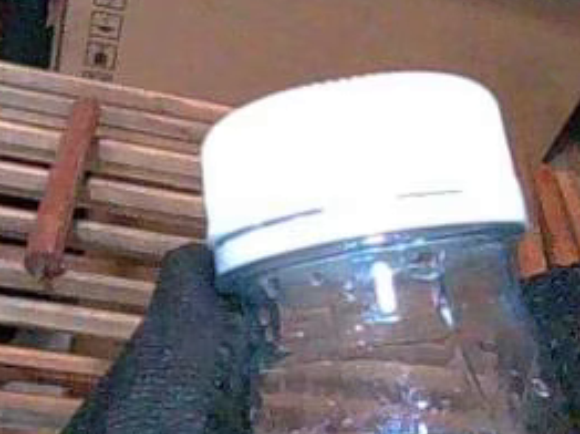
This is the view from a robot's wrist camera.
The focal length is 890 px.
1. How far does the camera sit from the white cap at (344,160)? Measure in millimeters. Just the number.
77
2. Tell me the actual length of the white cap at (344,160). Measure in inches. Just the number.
1.1
